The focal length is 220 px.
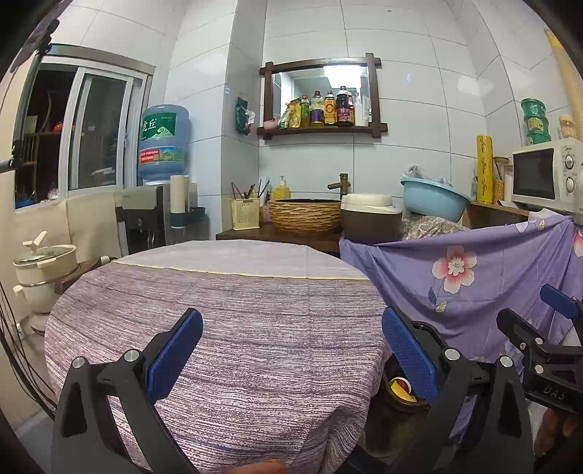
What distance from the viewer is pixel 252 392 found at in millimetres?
203

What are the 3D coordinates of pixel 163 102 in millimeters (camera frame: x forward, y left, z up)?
(1027, 823, 902)

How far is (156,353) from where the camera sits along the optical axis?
2.74 inches

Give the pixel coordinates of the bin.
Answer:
[402,392]

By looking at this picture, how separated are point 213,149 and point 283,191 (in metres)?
0.476

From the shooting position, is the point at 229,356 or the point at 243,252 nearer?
the point at 229,356

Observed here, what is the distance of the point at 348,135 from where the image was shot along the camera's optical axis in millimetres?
1154

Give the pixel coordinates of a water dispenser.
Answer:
(160, 175)

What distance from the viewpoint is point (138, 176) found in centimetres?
100.4

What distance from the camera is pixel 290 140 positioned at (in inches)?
49.83

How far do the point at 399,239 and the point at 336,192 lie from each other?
0.554 metres

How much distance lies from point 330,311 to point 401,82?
135.7cm

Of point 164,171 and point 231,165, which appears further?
point 231,165

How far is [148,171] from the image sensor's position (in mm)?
881

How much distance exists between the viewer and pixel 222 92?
905 mm

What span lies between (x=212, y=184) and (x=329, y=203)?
58.8 cm

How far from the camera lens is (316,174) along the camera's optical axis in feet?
4.162

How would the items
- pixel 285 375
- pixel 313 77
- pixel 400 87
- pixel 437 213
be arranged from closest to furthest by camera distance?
1. pixel 285 375
2. pixel 437 213
3. pixel 400 87
4. pixel 313 77

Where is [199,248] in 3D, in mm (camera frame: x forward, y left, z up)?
(727, 321, -13)
